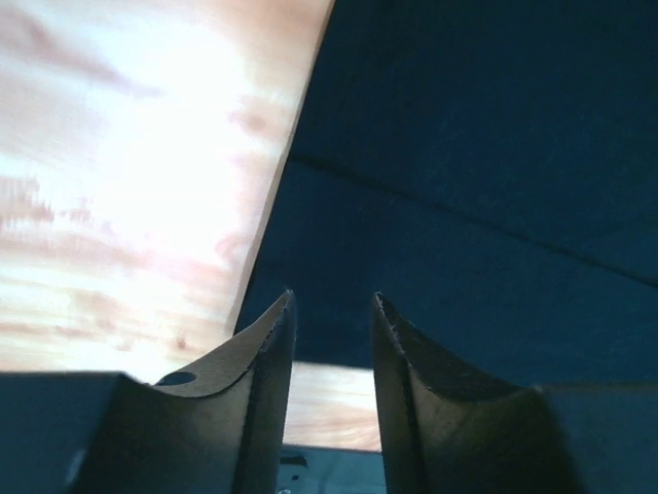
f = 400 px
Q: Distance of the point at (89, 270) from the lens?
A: 24.5 cm.
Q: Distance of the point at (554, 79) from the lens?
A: 25.4 cm.
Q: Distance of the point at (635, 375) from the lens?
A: 40.4 cm.
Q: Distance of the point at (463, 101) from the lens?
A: 24.8 cm.
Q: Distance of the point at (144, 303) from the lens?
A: 26.3 cm.
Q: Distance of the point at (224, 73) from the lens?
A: 21.5 cm.
